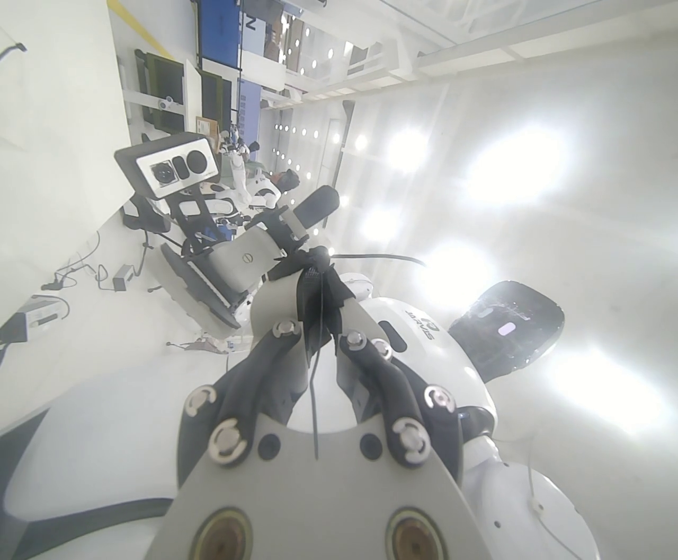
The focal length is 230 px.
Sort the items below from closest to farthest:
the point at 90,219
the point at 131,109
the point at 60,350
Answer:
the point at 90,219 → the point at 60,350 → the point at 131,109

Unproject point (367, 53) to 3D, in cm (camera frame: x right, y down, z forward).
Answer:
(85.4, -457.7, 483.2)

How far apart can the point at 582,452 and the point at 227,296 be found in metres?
3.97

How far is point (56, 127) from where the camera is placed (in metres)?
0.32

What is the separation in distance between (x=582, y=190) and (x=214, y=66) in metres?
6.43

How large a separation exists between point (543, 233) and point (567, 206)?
36.3 cm

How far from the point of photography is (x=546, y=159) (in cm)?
303.2

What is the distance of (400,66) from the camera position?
4.35m

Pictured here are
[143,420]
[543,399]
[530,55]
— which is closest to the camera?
[143,420]

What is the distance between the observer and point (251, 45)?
490.1cm

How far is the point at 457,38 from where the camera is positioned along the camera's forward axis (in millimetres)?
3943

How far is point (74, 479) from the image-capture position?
23.8cm

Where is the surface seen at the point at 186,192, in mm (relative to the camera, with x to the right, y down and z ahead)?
(-129, -79, 219)

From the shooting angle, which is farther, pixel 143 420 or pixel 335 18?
pixel 335 18

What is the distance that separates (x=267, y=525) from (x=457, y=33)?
6025mm

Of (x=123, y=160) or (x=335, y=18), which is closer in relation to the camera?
(x=123, y=160)

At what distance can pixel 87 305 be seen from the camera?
1.56 m

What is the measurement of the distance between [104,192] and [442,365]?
0.67 m

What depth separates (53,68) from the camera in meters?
0.32

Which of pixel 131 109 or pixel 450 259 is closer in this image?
pixel 131 109

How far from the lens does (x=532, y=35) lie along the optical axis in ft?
9.83

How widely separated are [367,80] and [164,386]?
6363 mm

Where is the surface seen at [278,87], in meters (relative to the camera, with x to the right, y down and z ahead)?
(-1.131, -4.515, 5.601)
